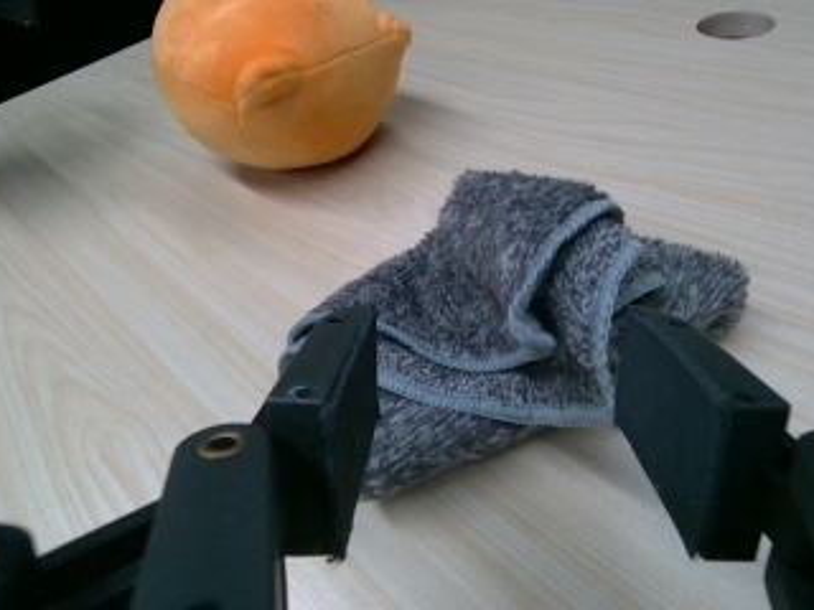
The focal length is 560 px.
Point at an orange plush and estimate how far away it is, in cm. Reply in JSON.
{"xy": [275, 69], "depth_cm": 26.2}
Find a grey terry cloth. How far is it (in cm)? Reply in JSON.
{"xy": [499, 301], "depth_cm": 16.9}
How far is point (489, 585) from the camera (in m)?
0.16
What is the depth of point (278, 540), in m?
0.05
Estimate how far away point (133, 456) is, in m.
0.21
